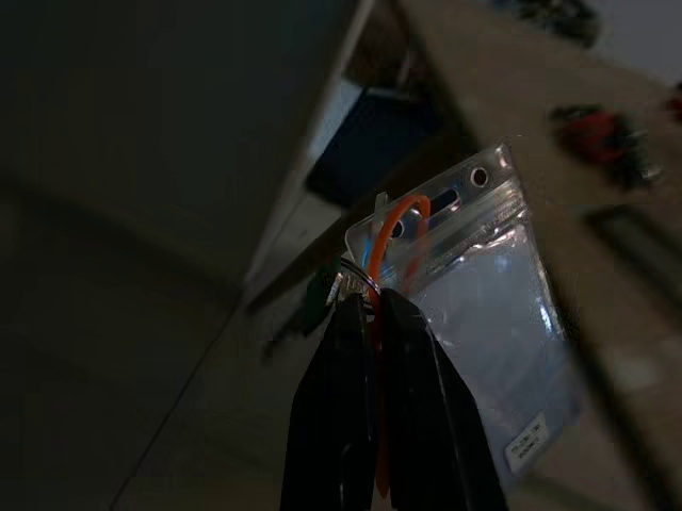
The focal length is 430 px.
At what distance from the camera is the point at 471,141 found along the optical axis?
0.29 m

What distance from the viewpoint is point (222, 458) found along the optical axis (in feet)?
2.63

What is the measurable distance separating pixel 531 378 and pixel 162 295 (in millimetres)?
881

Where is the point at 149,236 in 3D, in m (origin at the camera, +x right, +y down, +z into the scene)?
(-0.403, -0.042, 0.894)

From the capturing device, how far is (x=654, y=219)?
308mm

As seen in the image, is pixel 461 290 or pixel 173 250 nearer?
pixel 461 290

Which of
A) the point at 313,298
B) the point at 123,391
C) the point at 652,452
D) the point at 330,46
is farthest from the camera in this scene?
the point at 123,391

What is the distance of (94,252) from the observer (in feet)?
2.92

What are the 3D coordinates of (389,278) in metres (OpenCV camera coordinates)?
(0.013, 0.006, 0.121)

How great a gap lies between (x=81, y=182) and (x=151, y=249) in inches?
7.43

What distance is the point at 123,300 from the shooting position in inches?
34.05

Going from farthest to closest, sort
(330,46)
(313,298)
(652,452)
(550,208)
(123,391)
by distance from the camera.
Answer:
(123,391) → (330,46) → (550,208) → (652,452) → (313,298)

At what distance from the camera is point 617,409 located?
173 mm

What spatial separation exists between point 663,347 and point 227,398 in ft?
2.58

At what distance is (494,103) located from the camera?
331 mm

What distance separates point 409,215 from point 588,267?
158 mm

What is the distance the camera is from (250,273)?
90.4 cm

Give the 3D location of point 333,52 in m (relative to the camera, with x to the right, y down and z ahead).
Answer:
(-0.011, -0.256, 0.534)

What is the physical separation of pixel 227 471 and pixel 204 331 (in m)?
0.28

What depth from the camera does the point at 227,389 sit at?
0.86m

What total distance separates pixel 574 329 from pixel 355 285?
0.13m

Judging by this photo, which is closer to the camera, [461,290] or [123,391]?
[461,290]

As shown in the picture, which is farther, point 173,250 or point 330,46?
point 173,250
